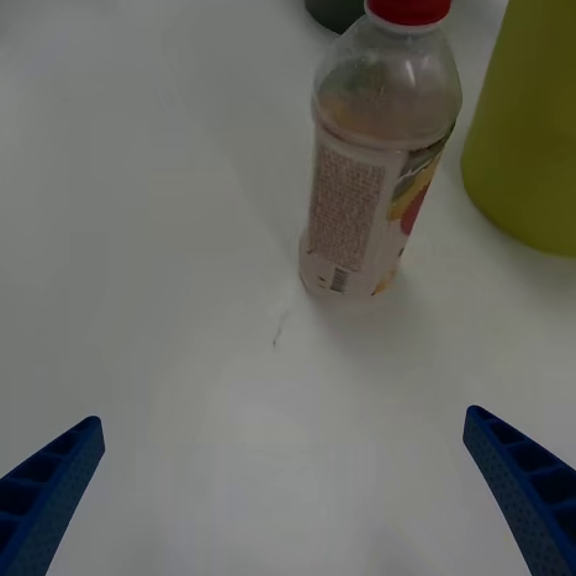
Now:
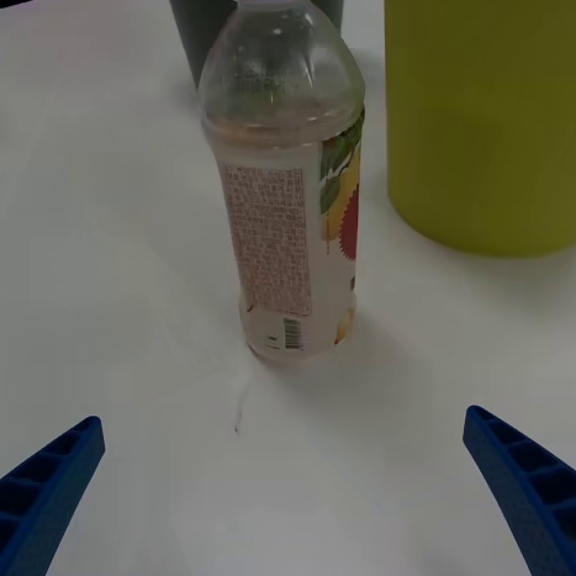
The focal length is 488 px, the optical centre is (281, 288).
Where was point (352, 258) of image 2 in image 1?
[406, 234]
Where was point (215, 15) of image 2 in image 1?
out of view
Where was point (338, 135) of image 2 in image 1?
[425, 147]
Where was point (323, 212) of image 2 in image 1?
[393, 200]
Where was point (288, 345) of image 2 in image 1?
[332, 288]
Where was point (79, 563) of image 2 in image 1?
[142, 412]
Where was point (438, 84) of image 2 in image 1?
[538, 84]
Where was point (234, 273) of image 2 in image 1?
[301, 203]
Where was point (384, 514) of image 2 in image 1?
[372, 439]
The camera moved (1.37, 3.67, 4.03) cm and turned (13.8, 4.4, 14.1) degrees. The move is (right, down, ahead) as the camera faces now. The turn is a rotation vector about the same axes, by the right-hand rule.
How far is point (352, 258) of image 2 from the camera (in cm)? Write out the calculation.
In image 1: (406, 234)
Lens distortion: small
Corrected for the turn = (406, 234) rotated by (-13.8, -4.4, -14.1) degrees = (364, 327)
Shift in y = 327 − 258 = 69 px
Pixels from centre = 327 − 288 = 39 px
Depth = (focal length × move down − pixels from centre × move ahead) ÷ shift = (488 × 3.67 − 39 × 4.03) ÷ 69 = (1790.96 − 157.17) ÷ 69 = 1633.79 ÷ 69 = 23.7 cm
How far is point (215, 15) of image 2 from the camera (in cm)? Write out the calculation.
In image 1: out of view, so can't triangulate
Depth by eye ≈ 42.1 cm
